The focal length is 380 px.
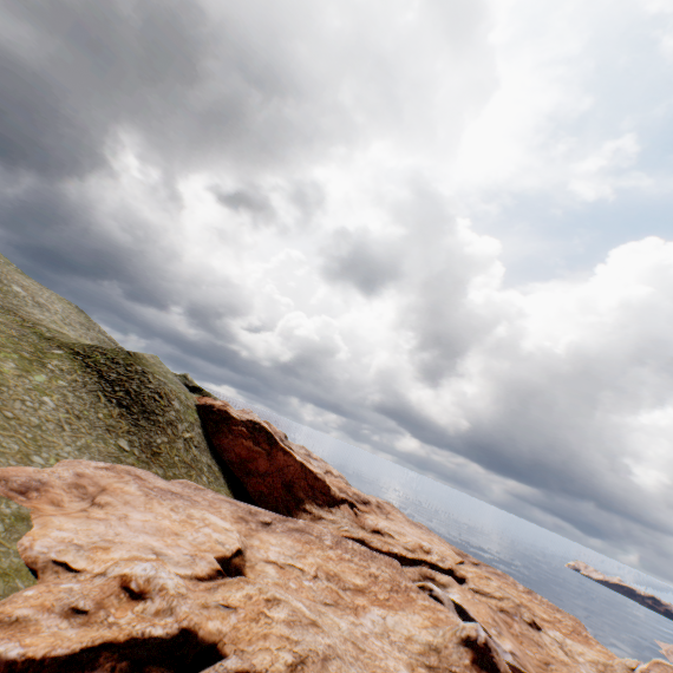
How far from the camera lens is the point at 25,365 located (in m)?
35.2

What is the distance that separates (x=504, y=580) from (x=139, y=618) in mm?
69269

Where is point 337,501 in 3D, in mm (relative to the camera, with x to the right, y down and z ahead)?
(-101, 24409, 56667)

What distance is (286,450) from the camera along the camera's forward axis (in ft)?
172

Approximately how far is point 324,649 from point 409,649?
471 inches

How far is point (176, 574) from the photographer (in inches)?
846

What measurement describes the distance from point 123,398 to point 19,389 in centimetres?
1026

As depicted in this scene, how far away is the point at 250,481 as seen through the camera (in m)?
49.5

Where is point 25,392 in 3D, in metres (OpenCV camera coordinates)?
(-26.82, 4.85, 31.63)

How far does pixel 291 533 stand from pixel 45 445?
21.9 metres

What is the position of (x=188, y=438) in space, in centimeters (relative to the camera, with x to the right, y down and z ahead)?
(-1762, 1208, 4431)

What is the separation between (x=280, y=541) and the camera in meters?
34.1

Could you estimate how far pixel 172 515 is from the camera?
2778 centimetres

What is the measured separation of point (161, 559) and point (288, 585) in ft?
34.9

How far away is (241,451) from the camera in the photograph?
50466 mm

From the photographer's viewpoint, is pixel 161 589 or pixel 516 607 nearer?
pixel 161 589

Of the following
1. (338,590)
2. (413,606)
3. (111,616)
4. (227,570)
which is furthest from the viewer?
(413,606)

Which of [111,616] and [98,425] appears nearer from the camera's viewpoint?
[111,616]

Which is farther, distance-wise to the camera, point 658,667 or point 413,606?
point 658,667

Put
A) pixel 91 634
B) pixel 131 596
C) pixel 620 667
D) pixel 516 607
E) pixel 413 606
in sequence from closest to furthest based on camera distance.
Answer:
pixel 91 634
pixel 131 596
pixel 413 606
pixel 516 607
pixel 620 667

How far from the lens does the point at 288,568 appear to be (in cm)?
3049

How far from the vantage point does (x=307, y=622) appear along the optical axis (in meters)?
19.9

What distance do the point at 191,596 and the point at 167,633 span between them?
2298mm
